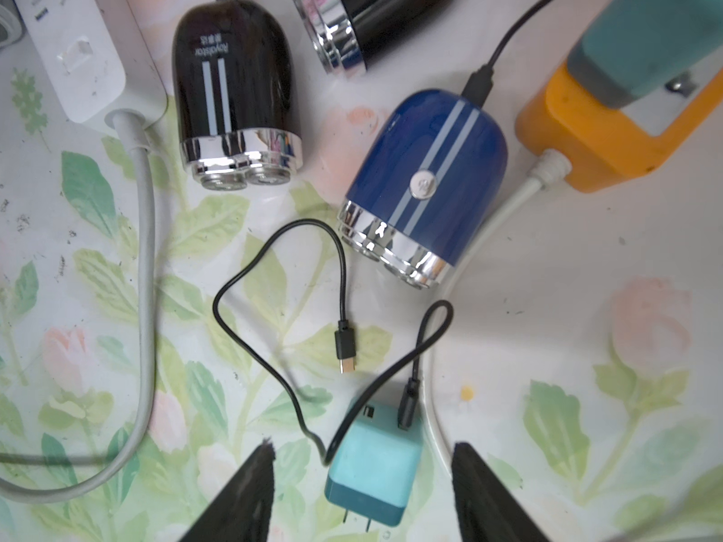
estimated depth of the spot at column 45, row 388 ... 20.6cm
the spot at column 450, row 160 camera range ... 11.9cm
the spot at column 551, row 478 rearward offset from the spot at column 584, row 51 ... 5.8cm
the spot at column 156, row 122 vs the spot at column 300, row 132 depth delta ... 2.9cm
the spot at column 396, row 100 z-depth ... 14.9cm
